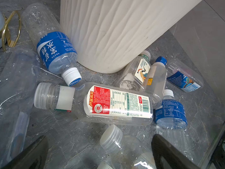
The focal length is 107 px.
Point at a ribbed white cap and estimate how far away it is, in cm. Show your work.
Location: (113, 138)
Endpoints: (102, 147), (120, 130)
Size in pixels = sqrt((120 - 102)^2 + (147 - 130)^2) = 25 px
Actual size: about 3.9 cm
Distance = focal length * actual size / size in pixels = 107 * 3.9 / 25 = 16.7 cm
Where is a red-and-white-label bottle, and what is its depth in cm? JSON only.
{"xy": [113, 103], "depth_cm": 17.7}
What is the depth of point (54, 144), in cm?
17.4
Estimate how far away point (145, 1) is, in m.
0.132
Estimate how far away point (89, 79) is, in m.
0.258
